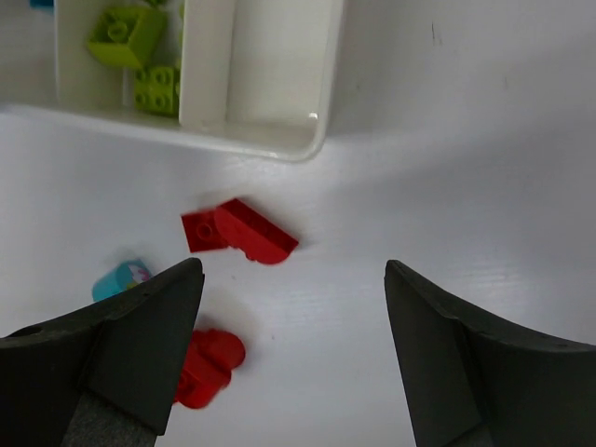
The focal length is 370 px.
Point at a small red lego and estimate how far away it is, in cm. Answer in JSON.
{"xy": [233, 225], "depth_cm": 26.2}
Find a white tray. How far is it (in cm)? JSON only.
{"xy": [259, 58], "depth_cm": 25.9}
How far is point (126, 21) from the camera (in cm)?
24.2
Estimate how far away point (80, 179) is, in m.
0.318
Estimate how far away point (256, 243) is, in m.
0.262
